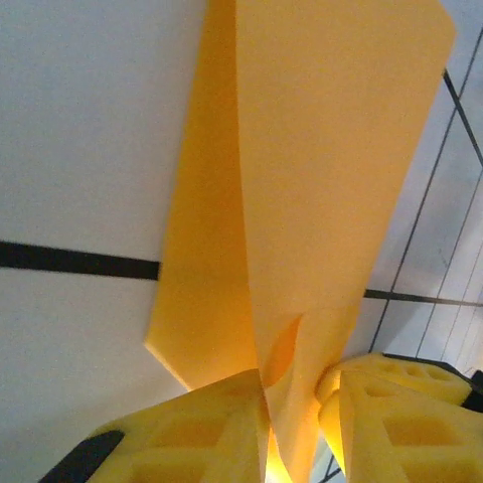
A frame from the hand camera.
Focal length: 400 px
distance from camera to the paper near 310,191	11.2 cm
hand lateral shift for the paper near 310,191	right by 0.2 cm
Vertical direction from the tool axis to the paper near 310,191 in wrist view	up
